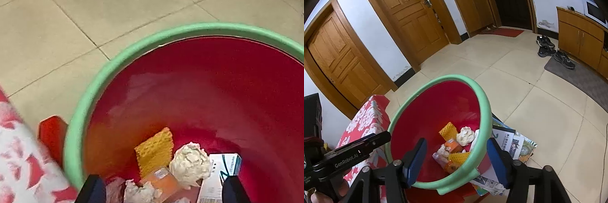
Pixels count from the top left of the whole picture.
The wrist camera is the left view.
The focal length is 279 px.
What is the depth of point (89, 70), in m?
0.88
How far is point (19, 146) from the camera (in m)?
0.14
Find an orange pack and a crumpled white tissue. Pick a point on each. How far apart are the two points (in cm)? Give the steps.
Orange pack: at (166, 182), depth ≈ 37.4 cm
Crumpled white tissue: at (191, 163), depth ≈ 40.1 cm
Difference across the image ≈ 4.2 cm
Depth difference = 40.1 - 37.4 = 2.7 cm
Distance = √(difference across the image² + depth difference²) = √(4.2² + 2.7²) = 5.0 cm
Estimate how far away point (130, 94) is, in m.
0.26
